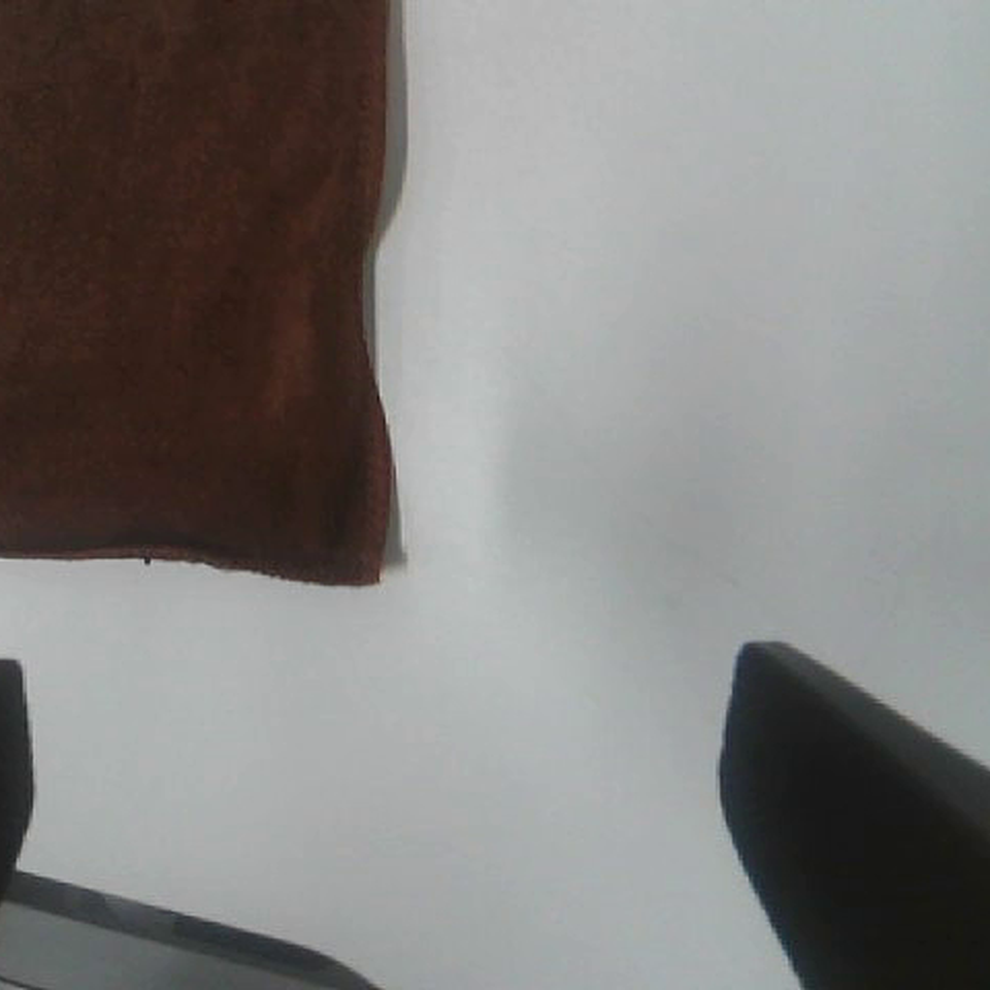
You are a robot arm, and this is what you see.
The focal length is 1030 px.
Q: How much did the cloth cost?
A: Can't tell from the photo
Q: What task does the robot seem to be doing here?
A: Probably handling or folding a cloth
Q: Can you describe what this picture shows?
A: A brown cloth lies on a plain white surface, with two dark gripper fingers at the lower edges and part of a grey, dark-rimmed object in the bottom left corner.
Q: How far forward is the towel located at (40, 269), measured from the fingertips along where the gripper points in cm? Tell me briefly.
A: Approximately 14.1cm.
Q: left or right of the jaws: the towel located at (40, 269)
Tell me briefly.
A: Left, judging by the image.
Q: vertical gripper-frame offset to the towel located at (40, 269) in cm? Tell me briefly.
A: Roughly 2.8cm up.
